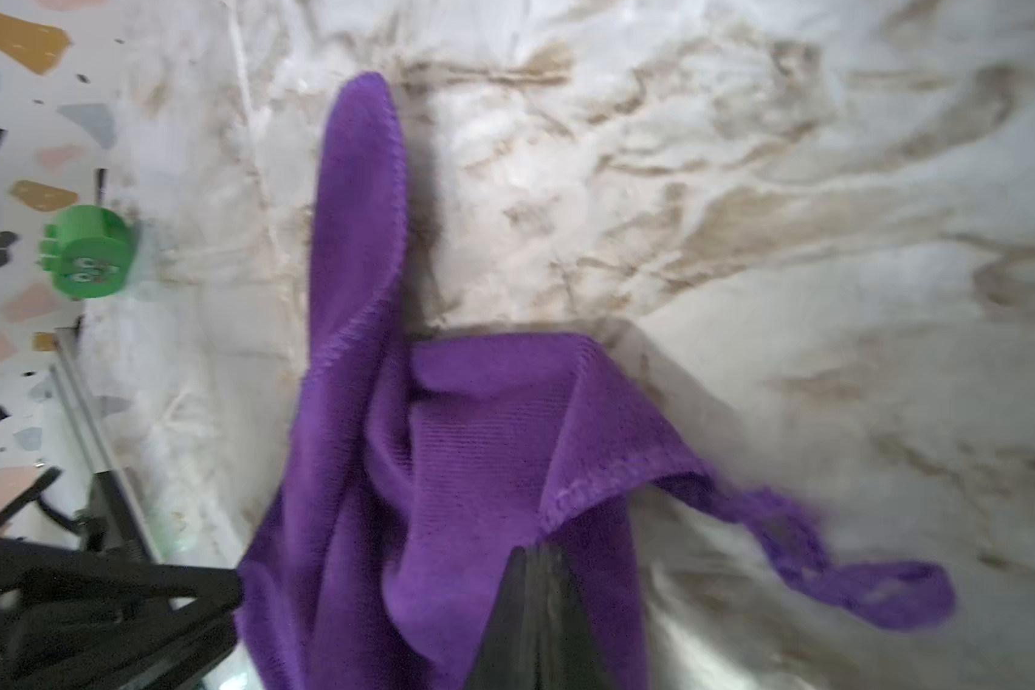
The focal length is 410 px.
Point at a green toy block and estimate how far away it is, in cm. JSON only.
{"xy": [88, 246], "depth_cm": 29.6}
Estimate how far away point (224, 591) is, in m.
0.166
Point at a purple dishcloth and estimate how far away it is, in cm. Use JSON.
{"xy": [477, 446], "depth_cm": 12.5}
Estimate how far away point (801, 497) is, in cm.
9.2
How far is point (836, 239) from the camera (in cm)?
8.9
